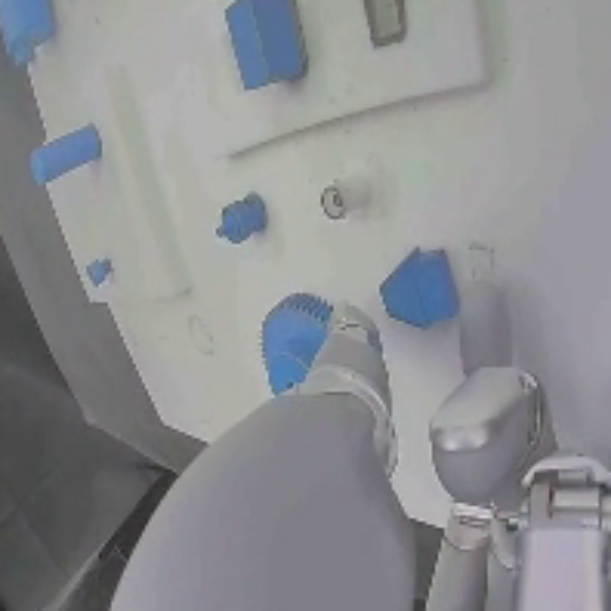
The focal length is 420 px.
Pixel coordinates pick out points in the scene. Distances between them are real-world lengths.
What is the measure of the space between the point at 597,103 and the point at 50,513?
1.375 meters

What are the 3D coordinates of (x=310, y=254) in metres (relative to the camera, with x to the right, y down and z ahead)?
(0.002, -0.017, 0.178)

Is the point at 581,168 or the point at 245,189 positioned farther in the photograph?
the point at 245,189

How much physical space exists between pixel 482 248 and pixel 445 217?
0.57 inches

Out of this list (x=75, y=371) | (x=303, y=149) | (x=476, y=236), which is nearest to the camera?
(x=476, y=236)

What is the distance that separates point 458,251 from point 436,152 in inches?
1.06

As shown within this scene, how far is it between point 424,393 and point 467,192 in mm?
72

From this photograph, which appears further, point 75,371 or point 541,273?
point 75,371

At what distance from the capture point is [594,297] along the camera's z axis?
104 mm

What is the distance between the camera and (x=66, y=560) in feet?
3.598

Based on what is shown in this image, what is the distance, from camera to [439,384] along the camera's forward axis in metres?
0.157

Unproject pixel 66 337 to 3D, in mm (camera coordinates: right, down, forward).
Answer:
(-323, 22, 531)

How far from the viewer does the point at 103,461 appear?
3.812ft

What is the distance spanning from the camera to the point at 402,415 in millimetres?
178

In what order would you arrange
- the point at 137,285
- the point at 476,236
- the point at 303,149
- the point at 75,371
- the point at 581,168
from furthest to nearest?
1. the point at 75,371
2. the point at 137,285
3. the point at 303,149
4. the point at 476,236
5. the point at 581,168

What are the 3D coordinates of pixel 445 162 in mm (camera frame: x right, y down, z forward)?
(41, -37, 123)

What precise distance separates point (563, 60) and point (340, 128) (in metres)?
0.075

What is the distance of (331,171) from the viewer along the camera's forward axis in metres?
0.154

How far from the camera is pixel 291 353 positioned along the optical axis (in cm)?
19.2

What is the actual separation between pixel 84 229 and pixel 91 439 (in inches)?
40.33

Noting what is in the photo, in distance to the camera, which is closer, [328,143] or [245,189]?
[328,143]

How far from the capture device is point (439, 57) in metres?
0.106

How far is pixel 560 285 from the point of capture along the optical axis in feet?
0.363
